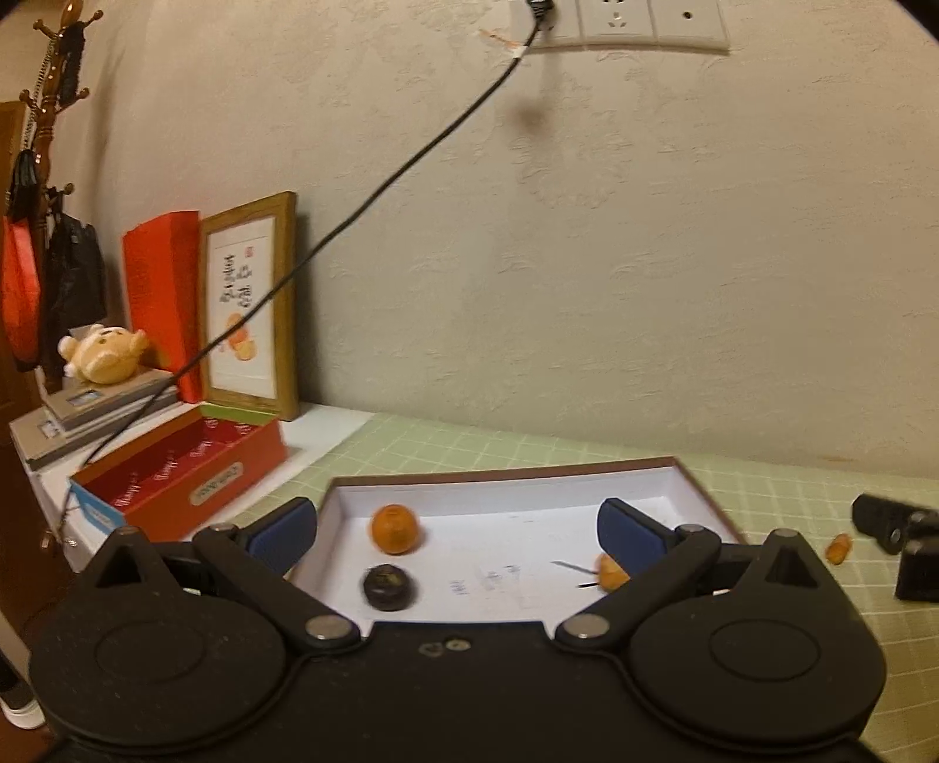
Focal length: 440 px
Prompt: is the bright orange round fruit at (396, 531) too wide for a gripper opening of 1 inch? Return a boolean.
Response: true

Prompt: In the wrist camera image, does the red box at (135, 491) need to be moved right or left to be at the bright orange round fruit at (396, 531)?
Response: right

